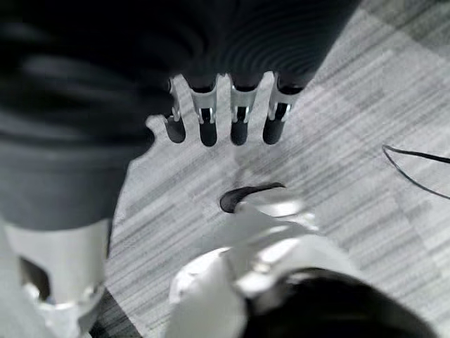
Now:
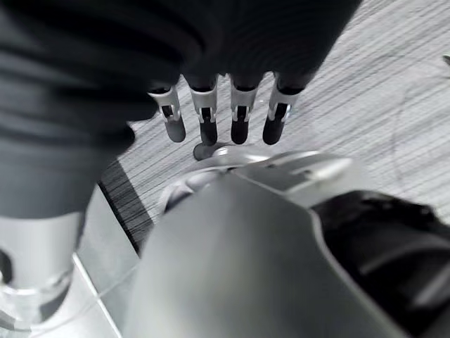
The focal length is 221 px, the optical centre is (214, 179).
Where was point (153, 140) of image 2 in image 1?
[129, 248]
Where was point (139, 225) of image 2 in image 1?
[121, 330]
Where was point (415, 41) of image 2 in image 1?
[357, 162]
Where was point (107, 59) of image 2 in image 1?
on the gripper
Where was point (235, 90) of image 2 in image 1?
on the gripper
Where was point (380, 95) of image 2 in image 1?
[331, 206]
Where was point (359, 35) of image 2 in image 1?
[310, 157]
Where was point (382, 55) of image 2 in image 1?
[330, 174]
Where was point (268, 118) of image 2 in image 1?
on the gripper
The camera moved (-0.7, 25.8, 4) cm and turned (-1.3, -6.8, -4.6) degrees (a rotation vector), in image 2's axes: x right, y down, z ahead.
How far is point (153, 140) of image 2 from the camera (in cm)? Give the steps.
Match in image 1: (129, 248)
Lens distortion: small
Without the rotation = (129, 248) rotated by (1.3, 6.8, 4.6) degrees = (154, 234)
Disparity in y = 234 − 140 = 94 px
Pixels from centre = 234 − 179 = 55 px
Depth = (focal length × move down − pixels from centre × move ahead) ÷ disparity = (221 × 25.8 − 55 × 4) ÷ 94 = (5701.8 − 220) ÷ 94 = 5481.8 ÷ 94 = 58.3 cm
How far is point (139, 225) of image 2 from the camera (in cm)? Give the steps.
Match in image 1: (121, 330)
Lens distortion: small
Without the rotation = (121, 330) rotated by (1.3, 6.8, 4.6) degrees = (141, 310)
Disparity in y = 310 − 225 = 85 px
Pixels from centre = 310 − 179 = 131 px
Depth = (focal length × move down − pixels from centre × move ahead) ÷ disparity = (221 × 25.8 − 131 × 4) ÷ 85 = (5701.8 − 524) ÷ 85 = 5177.8 ÷ 85 = 60.9 cm
